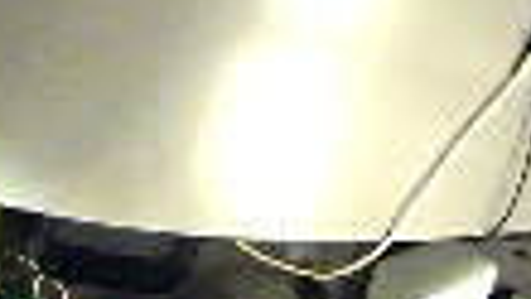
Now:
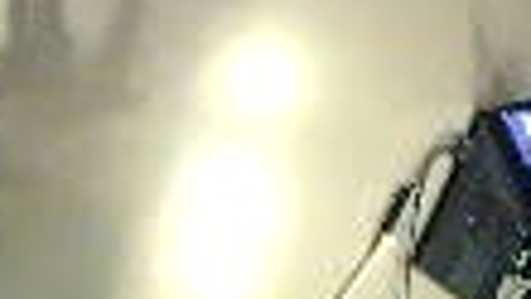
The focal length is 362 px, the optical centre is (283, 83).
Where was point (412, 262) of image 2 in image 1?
out of view
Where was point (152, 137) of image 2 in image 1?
out of view
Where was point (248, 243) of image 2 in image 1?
out of view
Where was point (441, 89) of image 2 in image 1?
out of view
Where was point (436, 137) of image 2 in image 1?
out of view
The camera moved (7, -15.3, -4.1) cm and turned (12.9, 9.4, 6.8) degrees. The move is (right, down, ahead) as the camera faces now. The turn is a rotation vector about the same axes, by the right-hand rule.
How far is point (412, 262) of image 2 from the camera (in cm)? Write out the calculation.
Match in image 1: out of view, so can't triangulate
Depth ≈ 42.7 cm
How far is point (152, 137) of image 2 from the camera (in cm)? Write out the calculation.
Match in image 1: out of view, so can't triangulate
Depth ≈ 25.7 cm
